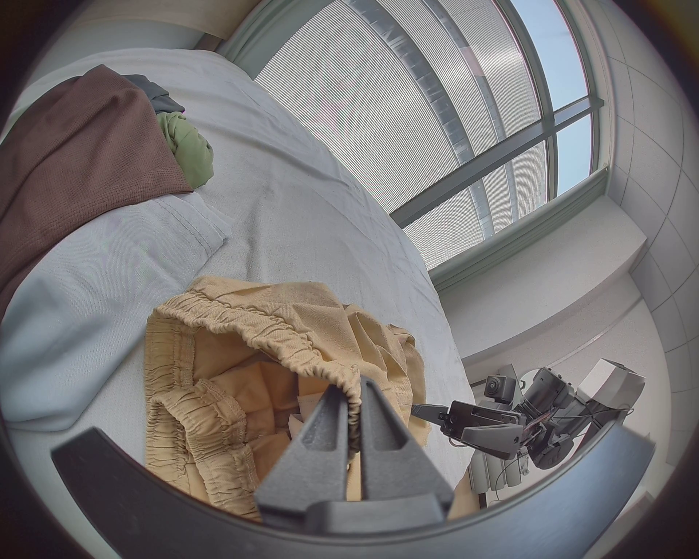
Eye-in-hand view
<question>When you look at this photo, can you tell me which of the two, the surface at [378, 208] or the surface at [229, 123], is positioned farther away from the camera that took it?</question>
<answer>surface at [378, 208]</answer>
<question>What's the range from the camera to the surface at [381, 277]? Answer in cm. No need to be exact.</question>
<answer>53</answer>
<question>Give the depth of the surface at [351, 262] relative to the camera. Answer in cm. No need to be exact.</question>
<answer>43</answer>
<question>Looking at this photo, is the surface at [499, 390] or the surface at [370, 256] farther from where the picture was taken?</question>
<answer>surface at [370, 256]</answer>
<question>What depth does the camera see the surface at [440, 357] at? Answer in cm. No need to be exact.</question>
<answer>63</answer>
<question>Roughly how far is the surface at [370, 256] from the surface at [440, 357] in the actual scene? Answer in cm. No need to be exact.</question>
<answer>46</answer>
